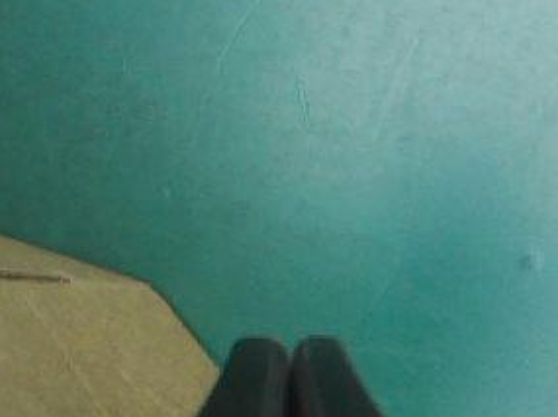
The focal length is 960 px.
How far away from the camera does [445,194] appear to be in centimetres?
26.2

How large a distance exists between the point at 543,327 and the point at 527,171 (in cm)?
4.2

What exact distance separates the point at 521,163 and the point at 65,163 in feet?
0.422

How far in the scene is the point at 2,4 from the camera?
0.281 meters

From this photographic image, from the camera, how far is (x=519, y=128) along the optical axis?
0.844ft

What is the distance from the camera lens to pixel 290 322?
0.272 meters

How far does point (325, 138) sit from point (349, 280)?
0.131 feet

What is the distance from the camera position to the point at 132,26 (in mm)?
275

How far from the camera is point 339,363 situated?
0.366 feet

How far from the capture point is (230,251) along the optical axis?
0.274m

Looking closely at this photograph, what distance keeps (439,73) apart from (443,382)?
0.274ft

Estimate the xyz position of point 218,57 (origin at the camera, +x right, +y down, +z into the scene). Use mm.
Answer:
(-17, -43, 272)

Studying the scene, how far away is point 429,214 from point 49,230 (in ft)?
0.360

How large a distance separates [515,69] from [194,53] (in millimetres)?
89

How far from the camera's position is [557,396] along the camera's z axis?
10.20 inches

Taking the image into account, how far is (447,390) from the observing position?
0.264m

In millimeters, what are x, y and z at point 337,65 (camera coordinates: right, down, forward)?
(16, -40, 266)

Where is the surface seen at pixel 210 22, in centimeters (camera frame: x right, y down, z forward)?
(-1.9, -5.3, 27.2)
